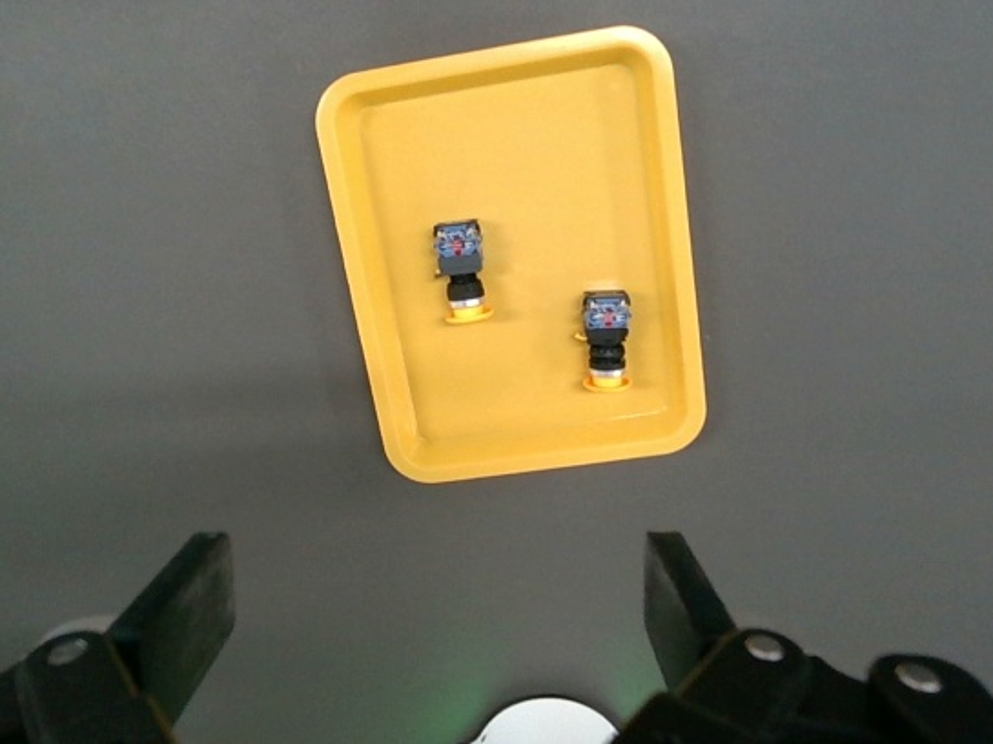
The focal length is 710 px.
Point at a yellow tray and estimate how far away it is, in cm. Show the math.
Location: (545, 141)
Edge pixels: (486, 50), (555, 466)
Apparent size = sqrt((555 - 486)**2 + (466 - 50)**2) = 422 px
Real size ~ 33.2 cm
Depth = focal length * real size / apparent size = 710 * 33.2 / 422 = 55.9 cm
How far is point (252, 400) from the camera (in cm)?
61.9
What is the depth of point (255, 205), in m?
0.576
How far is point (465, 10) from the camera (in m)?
0.528
